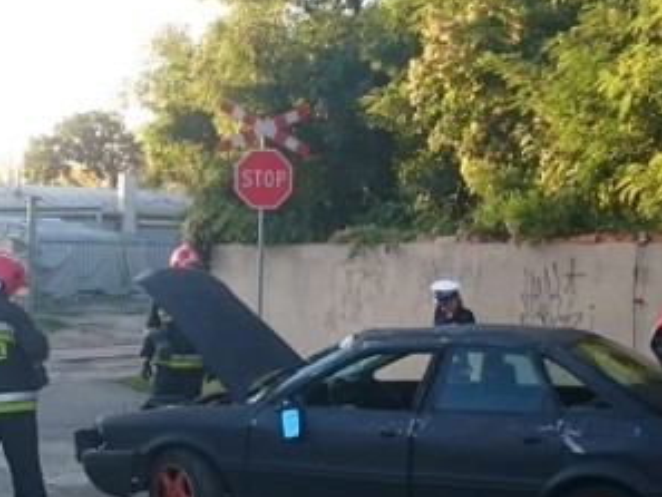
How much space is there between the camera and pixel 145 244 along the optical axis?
43077 mm

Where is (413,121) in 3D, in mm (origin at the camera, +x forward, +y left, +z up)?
(15473, -820, 1270)

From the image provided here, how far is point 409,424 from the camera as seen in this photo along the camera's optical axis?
876 cm

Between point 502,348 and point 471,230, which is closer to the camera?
point 502,348

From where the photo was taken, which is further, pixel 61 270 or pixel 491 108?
pixel 61 270

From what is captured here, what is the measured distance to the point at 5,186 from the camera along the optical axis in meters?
71.5

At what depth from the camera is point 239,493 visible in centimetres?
927

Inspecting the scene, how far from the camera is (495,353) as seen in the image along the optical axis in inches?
343

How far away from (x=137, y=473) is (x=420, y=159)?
22.6ft

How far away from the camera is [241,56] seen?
17182mm

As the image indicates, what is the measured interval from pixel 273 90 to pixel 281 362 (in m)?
7.00

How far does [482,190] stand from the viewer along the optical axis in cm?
1401

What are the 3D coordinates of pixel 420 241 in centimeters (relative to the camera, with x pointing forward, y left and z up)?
(1515, -87, 6)

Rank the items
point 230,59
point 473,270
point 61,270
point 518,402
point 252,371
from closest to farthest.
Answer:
point 518,402, point 252,371, point 473,270, point 230,59, point 61,270

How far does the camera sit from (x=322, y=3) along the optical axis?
1933 cm

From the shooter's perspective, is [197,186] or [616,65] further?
[197,186]

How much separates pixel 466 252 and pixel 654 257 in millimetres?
2751

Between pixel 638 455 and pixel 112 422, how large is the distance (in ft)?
11.2

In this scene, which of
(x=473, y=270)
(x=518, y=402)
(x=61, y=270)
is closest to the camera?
(x=518, y=402)

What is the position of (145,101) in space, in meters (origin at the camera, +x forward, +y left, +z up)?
(19.99, 2.42, 1.92)

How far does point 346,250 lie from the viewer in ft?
53.6

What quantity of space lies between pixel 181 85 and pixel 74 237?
24.7m

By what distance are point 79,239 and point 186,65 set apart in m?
24.8
